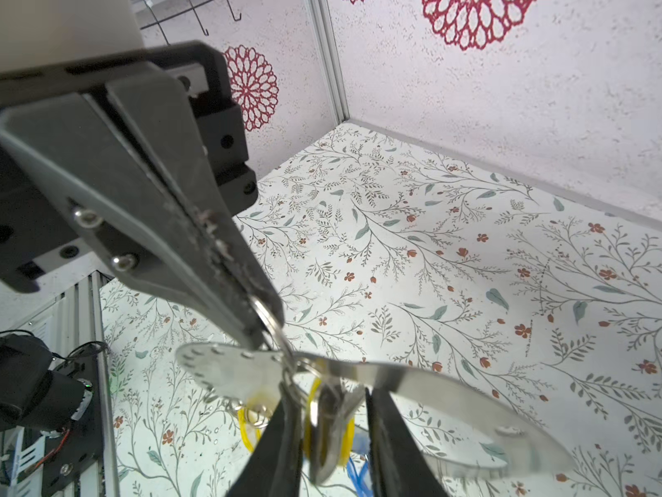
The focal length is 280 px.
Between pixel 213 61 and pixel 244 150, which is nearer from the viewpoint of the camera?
pixel 213 61

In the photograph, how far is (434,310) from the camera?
372mm

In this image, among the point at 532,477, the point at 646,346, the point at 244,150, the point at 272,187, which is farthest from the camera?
the point at 272,187

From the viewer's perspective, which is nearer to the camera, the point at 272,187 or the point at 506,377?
the point at 506,377

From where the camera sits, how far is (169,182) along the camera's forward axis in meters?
0.075

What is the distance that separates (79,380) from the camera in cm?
44.2

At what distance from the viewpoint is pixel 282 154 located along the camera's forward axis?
78.4 centimetres

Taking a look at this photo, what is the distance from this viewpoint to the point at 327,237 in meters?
0.512

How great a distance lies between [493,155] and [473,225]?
0.185 metres

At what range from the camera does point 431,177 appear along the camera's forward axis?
537mm

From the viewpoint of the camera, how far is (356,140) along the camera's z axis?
700 mm

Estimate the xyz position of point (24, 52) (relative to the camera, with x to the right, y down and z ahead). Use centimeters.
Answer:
(-9.0, -5.4, 8.2)

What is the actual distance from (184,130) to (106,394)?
20.42 inches

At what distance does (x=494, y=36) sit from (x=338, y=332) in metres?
0.488

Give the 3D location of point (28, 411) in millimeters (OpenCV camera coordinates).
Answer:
(-375, 189, 359)

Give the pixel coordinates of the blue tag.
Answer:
(362, 484)

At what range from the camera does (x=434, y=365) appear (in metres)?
0.331

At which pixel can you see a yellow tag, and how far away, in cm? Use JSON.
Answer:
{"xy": [308, 423], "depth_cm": 8.5}

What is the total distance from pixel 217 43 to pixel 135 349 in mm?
575

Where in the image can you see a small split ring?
(271, 316)
